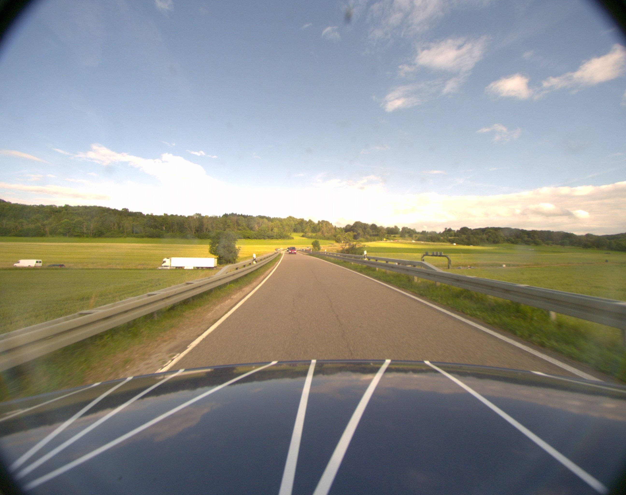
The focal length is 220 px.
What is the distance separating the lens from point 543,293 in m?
28.8

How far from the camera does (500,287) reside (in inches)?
1386

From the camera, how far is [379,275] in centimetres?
1116

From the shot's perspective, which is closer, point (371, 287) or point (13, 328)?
point (371, 287)

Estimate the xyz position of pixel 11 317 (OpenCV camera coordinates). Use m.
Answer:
(-26.46, 5.87, 19.21)

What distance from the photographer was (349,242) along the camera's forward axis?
2041 inches

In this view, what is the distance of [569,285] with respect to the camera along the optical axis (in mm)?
35827

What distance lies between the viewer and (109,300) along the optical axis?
84.8 feet

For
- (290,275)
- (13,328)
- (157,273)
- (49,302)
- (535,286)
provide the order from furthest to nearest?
(157,273), (535,286), (49,302), (13,328), (290,275)

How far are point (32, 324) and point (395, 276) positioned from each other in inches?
1075

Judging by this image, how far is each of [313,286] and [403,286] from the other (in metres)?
3.65

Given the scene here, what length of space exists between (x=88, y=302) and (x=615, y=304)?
59062 mm

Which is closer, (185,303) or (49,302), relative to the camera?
(185,303)

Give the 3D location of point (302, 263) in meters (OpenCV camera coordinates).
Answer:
(-1.14, 1.35, 22.03)

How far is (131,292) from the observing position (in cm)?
3156

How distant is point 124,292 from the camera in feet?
100

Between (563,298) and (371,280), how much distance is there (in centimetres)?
3365

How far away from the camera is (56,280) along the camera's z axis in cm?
4099

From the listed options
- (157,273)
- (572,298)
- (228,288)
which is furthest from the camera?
(157,273)

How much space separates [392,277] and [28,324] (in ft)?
90.5

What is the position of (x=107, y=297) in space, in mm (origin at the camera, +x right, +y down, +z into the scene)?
(-26133, 6007, 27781)

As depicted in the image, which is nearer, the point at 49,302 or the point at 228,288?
the point at 228,288

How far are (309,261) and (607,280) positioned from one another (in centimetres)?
5641
